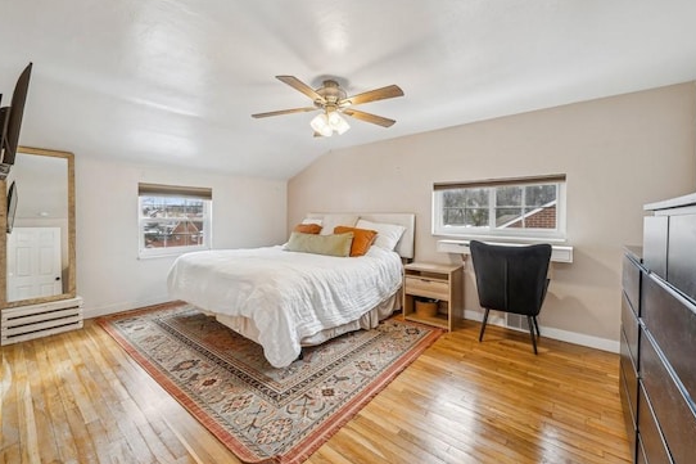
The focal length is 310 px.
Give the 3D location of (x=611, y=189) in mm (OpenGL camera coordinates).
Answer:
(2292, 372, -2621)

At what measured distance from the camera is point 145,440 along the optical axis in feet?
5.53

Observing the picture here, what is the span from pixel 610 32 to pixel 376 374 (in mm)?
2629

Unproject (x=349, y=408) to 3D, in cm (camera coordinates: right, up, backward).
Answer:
(1, -110, -195)

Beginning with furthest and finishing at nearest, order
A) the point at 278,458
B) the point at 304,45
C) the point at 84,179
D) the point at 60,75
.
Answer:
the point at 84,179, the point at 60,75, the point at 304,45, the point at 278,458

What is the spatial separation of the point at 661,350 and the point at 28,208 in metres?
4.67

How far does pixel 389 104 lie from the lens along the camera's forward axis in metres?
2.84

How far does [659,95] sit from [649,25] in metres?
1.15

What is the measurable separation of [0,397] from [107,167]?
96.7 inches

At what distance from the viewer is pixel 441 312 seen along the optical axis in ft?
11.4

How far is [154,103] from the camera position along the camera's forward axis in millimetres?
2810

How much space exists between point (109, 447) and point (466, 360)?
2.40m

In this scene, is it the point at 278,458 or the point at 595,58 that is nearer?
the point at 278,458

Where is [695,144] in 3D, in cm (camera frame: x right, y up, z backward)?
(266, 67, -229)

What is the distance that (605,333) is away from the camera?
271cm

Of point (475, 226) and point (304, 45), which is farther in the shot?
point (475, 226)

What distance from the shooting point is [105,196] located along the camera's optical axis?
11.8ft

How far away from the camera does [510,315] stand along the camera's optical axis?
3139 millimetres

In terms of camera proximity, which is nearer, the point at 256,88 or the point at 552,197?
the point at 256,88

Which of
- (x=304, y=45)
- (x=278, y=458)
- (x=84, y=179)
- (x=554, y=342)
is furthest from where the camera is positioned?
(x=84, y=179)

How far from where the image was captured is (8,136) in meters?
1.41

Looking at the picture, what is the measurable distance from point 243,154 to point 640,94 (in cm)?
424

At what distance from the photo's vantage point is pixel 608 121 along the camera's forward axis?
8.56 feet
